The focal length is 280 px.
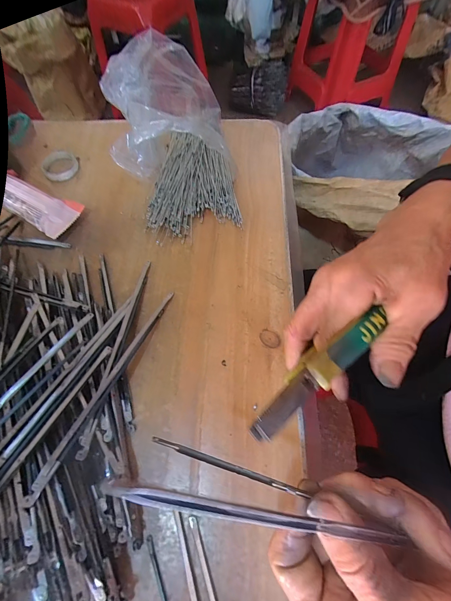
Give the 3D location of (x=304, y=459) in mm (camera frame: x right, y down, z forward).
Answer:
(62, 126, 221)

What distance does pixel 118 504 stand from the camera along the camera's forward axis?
20.4cm

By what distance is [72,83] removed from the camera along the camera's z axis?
125.4 centimetres

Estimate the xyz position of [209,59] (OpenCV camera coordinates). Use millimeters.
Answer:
(-81, -1219, 1414)

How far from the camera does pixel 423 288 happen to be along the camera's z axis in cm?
16.3

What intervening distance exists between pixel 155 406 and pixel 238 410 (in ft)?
0.238

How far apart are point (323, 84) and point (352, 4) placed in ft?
1.188

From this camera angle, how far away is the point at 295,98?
4.605ft

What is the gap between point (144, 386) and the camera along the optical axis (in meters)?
0.249

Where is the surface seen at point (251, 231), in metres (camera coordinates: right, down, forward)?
(0.030, -0.080, 0.324)

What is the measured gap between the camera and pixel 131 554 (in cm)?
19.8

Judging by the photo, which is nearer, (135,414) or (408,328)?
(408,328)

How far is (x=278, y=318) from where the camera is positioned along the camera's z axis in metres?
0.275

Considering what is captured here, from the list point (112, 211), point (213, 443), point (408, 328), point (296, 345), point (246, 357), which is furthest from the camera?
point (112, 211)

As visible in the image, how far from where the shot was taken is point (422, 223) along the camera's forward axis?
18.6 cm

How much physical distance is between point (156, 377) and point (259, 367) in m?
0.094

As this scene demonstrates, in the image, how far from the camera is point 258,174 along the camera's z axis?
0.359 meters

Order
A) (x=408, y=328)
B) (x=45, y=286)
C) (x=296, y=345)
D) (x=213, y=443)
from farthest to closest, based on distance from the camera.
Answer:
(x=45, y=286) → (x=213, y=443) → (x=296, y=345) → (x=408, y=328)

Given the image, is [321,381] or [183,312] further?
[183,312]

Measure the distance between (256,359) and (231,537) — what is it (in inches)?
5.19

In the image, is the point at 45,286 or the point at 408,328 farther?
the point at 45,286

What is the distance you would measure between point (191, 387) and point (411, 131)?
2.043 feet

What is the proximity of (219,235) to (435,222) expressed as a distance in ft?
0.663
